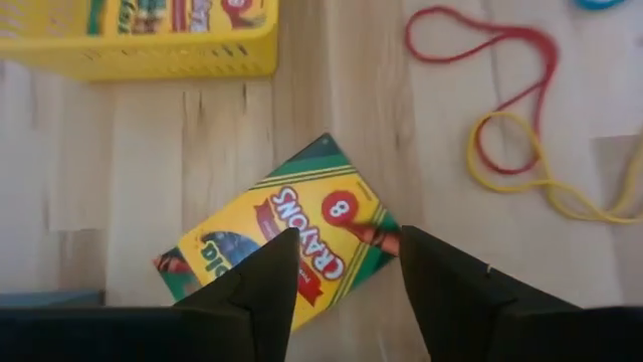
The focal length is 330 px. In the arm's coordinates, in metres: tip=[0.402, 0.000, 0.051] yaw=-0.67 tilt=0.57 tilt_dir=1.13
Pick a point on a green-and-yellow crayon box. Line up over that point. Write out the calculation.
Green-and-yellow crayon box: at (319, 223)
Where the gripper would land: (359, 244)
Gap right in the image: about -0.019 m
Gap up in the image: about 0.009 m
Image right, in the arm's axes = (cos(yaw), sin(yaw)) = (cos(-0.67), sin(-0.67)) = (0.784, -0.621)
Image up, in the arm's axes = (-sin(yaw), cos(yaw)) = (0.621, 0.784)
Move = gap right * image right + gap up * image up = -0.019 * (0.784, -0.621) + 0.009 * (0.621, 0.784) = (-0.009, 0.019) m
New position = tip + move = (0.402, 0.000) + (-0.009, 0.019) = (0.393, 0.019) m
Distance to move = sqrt((-0.009)^2 + 0.019^2) = 0.021 m
Lined up already (within 0.02 m)? 0.021 >= 0.02, so no
